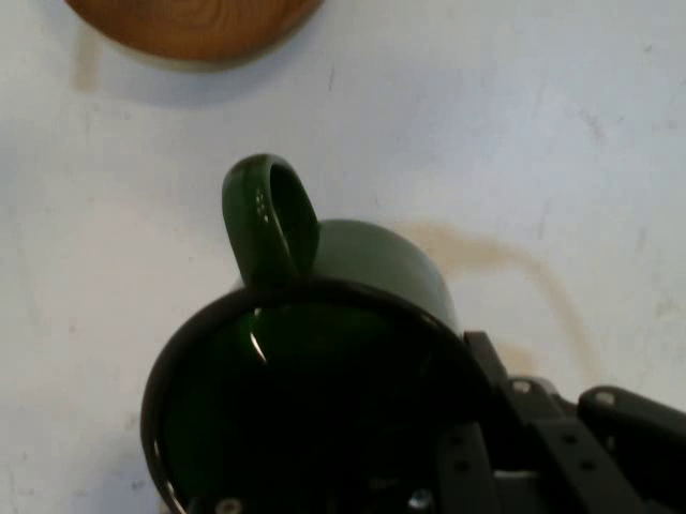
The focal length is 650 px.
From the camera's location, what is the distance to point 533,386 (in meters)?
0.14

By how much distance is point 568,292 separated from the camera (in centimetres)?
29.2

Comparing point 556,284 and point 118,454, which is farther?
point 118,454

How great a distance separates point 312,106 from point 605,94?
0.13 metres

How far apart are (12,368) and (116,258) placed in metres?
0.08

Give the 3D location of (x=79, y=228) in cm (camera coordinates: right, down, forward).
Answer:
(-12.6, -1.3, 31.3)

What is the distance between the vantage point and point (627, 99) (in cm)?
28.2

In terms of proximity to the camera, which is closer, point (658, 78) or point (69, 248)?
point (658, 78)

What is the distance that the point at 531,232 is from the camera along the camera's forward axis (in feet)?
0.95

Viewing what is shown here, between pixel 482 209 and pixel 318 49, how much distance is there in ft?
0.34

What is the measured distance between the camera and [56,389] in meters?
0.32

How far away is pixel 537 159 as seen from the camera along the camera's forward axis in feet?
0.94

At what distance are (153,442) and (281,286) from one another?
55 mm

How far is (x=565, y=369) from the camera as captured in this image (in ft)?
0.97

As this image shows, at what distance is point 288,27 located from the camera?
0.28 meters

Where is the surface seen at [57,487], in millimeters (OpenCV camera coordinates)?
(-143, 116, 327)

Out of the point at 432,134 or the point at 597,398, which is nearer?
the point at 597,398

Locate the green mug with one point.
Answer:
(364, 269)
